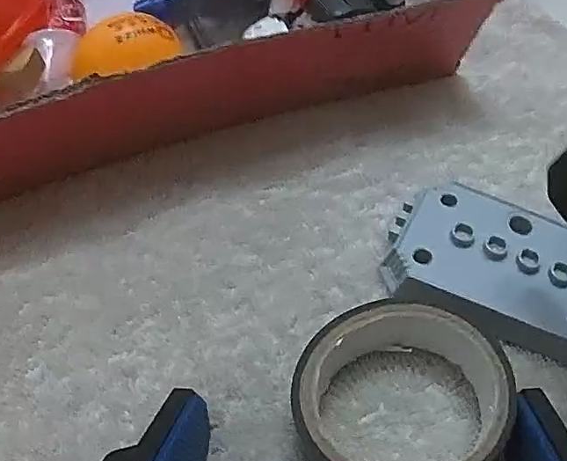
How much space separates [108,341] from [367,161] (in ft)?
0.32

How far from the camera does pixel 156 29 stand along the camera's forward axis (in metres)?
0.16

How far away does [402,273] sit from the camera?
0.14m

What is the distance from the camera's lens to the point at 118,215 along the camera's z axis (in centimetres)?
16.5

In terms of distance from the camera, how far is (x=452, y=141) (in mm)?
180

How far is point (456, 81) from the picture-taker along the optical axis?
0.666ft

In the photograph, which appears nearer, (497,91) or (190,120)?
(190,120)

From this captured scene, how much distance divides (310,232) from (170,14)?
102 millimetres

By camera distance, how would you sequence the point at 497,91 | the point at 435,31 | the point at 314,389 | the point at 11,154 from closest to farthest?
the point at 314,389, the point at 11,154, the point at 435,31, the point at 497,91

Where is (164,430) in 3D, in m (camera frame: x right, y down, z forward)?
(-0.024, 0.039, 0.099)

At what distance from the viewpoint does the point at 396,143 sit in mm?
179

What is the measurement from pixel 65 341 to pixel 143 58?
86 millimetres

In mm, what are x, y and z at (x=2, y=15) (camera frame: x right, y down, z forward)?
(-96, -71, 152)

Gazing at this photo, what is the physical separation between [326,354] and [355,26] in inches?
3.93

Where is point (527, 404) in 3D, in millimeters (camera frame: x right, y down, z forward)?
(51, 37, 101)

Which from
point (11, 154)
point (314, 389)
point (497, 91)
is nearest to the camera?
point (314, 389)

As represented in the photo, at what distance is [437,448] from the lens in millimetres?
115

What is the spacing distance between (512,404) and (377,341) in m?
0.04

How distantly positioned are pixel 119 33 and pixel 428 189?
0.11m

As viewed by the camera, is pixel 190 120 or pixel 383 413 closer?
pixel 383 413

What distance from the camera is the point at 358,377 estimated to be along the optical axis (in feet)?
0.42

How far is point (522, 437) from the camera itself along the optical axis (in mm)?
99

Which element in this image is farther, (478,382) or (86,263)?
(86,263)
